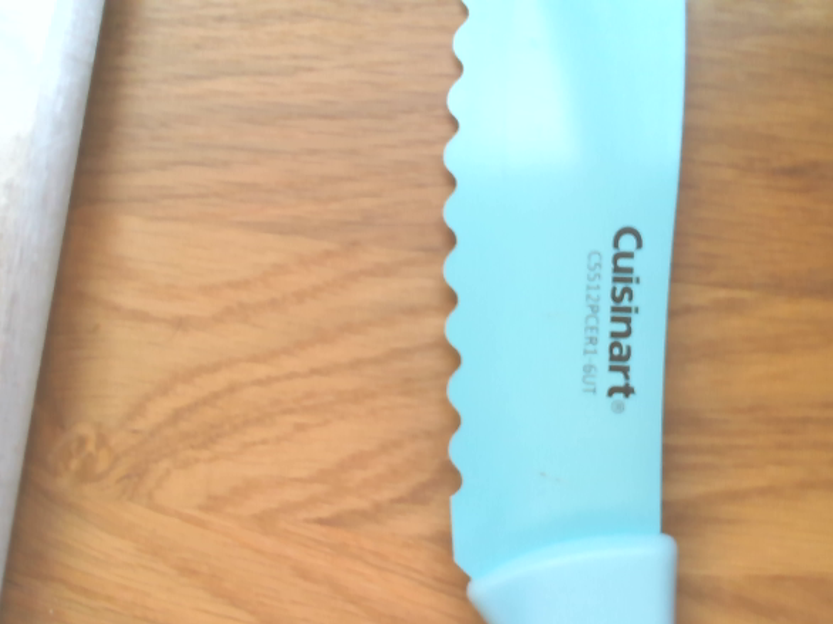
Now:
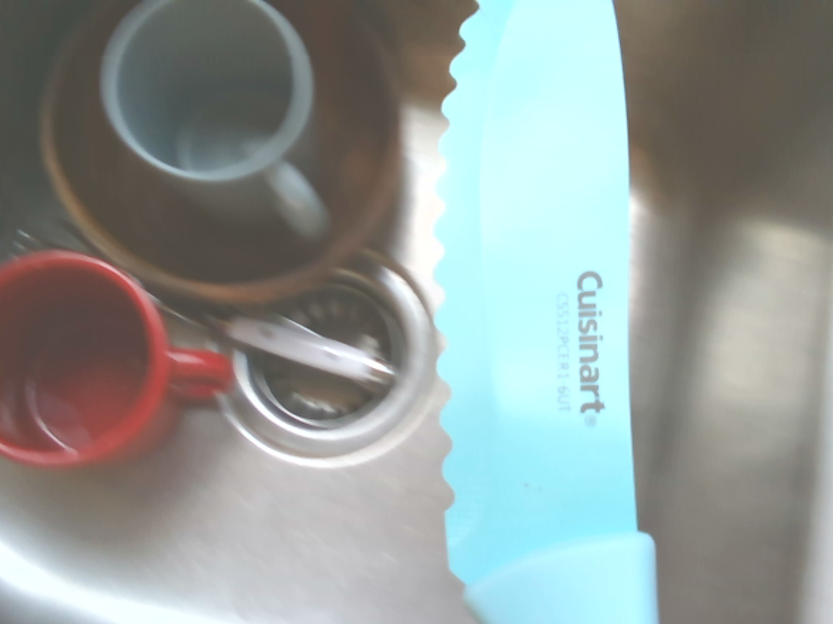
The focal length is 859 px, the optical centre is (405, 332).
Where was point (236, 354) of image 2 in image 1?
out of view
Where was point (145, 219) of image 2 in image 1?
out of view
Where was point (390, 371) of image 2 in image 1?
out of view
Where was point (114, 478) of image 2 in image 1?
out of view
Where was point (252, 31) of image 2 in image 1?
out of view
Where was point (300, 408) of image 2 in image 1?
out of view
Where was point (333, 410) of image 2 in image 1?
out of view
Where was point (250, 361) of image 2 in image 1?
out of view
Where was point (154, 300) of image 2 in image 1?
out of view
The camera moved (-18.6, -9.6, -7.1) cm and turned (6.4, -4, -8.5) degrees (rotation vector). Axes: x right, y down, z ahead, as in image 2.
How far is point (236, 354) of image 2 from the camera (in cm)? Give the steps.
Same point in image 1: out of view, so can't triangulate
Estimated depth ≈ 45.7 cm
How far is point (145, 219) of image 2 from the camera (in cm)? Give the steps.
Same point in image 1: out of view, so can't triangulate
Estimated depth ≈ 44.4 cm
